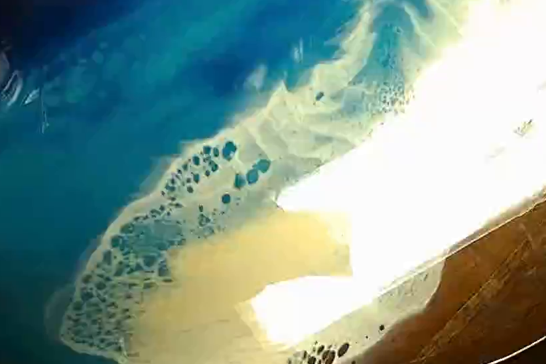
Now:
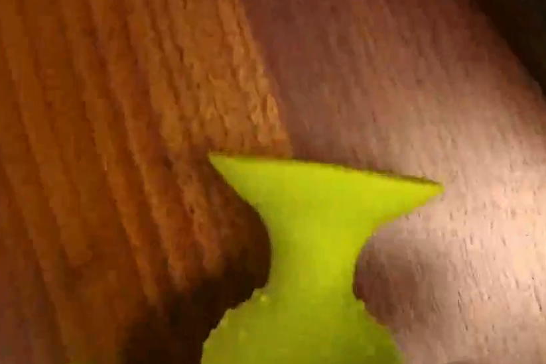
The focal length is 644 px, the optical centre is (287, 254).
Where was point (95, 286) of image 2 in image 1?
out of view
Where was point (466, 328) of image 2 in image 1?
out of view
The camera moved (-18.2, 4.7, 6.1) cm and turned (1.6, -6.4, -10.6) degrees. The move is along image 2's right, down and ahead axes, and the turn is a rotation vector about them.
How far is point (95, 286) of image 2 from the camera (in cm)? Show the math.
Match in image 1: out of view, so can't triangulate
Estimated depth ~ 17.2 cm
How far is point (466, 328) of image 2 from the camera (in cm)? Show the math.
Match in image 1: out of view, so can't triangulate
Estimated depth ~ 17.1 cm
